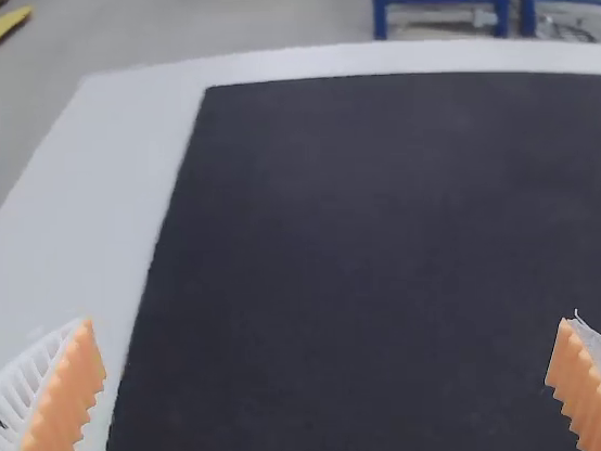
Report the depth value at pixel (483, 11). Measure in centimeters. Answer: 332.1 cm, roughly.
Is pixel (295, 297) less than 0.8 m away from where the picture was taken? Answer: yes
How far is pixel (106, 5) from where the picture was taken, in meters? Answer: 4.804 m, roughly.
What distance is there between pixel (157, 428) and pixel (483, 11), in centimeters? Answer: Around 346.9 cm, point to point.
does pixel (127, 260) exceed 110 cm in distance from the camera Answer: no
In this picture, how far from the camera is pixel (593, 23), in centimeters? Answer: About 322.8 cm.
